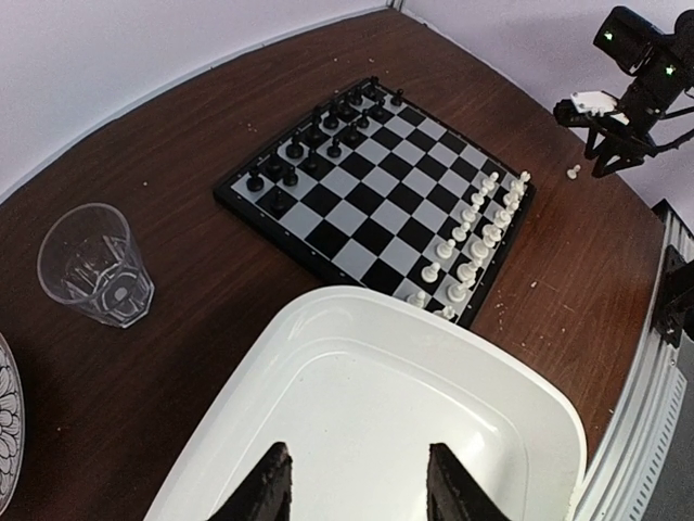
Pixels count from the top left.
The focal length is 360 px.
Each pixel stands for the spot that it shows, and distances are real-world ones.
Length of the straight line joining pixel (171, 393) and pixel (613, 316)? 20.0 in
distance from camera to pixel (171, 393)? 10.6 in
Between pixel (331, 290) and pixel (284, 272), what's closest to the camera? Pixel (331, 290)
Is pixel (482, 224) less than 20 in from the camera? Yes
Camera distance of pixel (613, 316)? 15.5 in
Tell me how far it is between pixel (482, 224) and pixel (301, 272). 8.0 in
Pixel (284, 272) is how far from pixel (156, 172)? 7.6 in
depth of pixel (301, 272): 13.3 in
